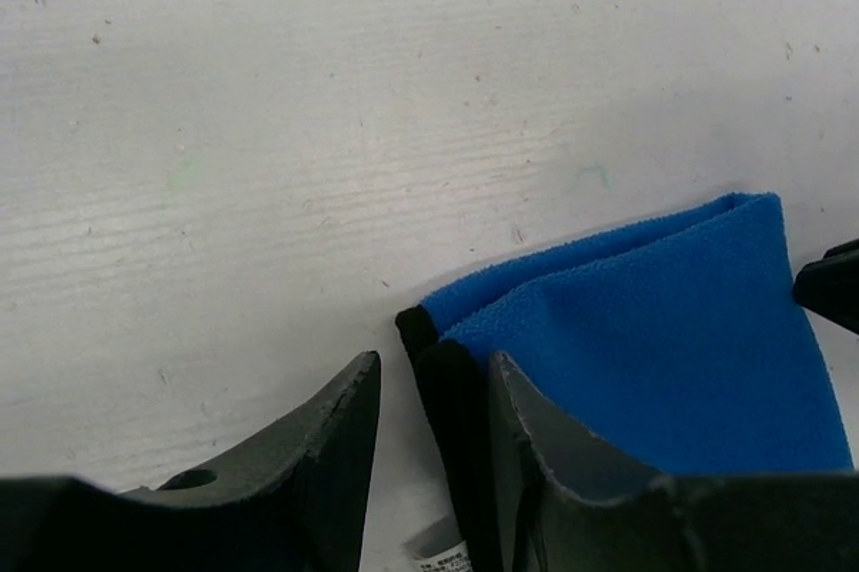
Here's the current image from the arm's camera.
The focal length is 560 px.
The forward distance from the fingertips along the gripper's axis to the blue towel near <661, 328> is 2.3 centimetres.
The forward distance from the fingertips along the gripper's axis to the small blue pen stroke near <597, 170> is 8.3 centimetres.
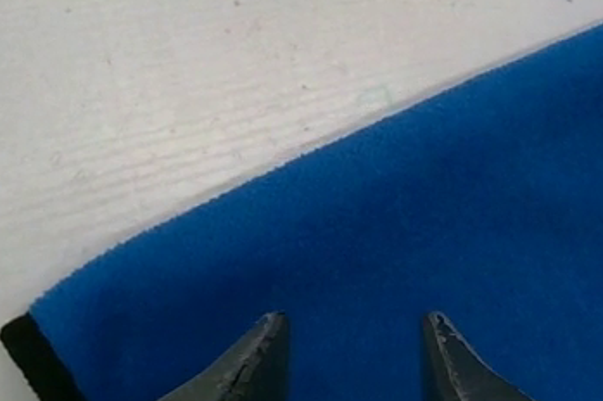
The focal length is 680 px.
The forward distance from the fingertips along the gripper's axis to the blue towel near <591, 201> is 8.6 centimetres.
